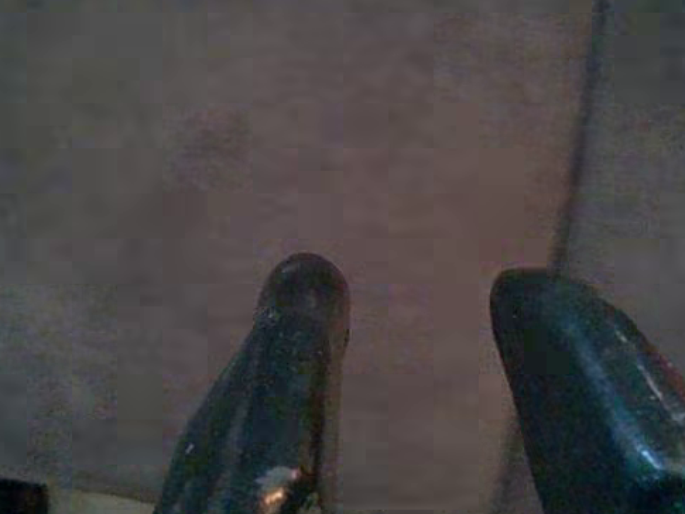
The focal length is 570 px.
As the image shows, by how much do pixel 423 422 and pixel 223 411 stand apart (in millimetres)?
191

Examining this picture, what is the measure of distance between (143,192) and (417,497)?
0.173 metres

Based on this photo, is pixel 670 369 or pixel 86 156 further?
pixel 86 156

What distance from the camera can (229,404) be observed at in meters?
0.063

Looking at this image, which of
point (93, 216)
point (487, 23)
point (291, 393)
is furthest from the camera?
point (487, 23)

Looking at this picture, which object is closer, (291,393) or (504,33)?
(291,393)

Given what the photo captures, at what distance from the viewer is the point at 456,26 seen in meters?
0.247

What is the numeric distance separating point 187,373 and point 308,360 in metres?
0.169

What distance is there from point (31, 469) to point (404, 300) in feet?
0.560

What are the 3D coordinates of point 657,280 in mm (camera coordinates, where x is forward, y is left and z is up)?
(250, -139, -10)

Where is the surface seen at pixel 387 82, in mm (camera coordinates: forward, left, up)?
(237, -19, 73)

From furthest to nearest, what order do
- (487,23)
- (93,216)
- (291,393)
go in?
(487,23), (93,216), (291,393)

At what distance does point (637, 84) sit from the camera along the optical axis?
0.859 ft

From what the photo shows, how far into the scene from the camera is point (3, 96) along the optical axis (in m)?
0.217

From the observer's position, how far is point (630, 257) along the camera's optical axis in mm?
253

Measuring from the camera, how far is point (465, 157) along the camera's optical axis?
24.0 centimetres

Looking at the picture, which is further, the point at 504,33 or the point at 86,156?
the point at 504,33

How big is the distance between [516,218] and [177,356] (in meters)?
0.152

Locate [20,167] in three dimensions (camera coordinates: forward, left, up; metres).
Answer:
(0.215, 0.122, 0.034)

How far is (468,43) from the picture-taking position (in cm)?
24.7

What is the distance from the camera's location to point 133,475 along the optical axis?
23.6 centimetres

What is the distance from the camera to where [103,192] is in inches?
8.57

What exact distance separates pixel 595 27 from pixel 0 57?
256mm
